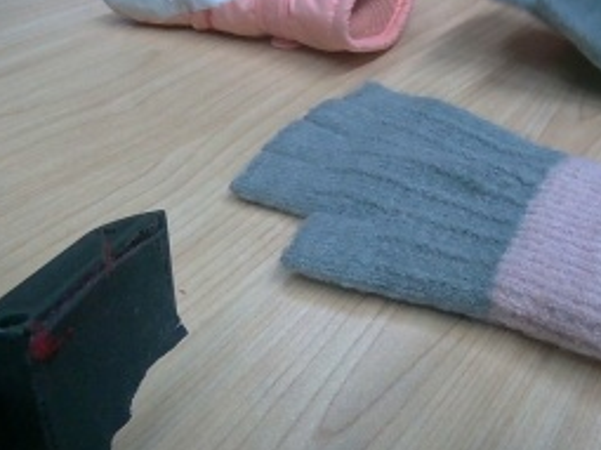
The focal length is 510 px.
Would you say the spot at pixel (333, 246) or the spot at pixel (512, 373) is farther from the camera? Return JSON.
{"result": "spot at pixel (333, 246)"}
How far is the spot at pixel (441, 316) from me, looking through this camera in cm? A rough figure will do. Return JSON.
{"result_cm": 15}
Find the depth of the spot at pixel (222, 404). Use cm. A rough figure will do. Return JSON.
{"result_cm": 14}
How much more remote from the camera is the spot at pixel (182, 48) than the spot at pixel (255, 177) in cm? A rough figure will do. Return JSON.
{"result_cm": 11}
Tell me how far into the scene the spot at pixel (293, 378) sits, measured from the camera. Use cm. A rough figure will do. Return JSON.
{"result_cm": 14}
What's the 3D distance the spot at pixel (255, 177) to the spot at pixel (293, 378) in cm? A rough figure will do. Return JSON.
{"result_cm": 8}
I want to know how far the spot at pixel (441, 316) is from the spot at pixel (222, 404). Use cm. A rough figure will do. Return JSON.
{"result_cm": 7}
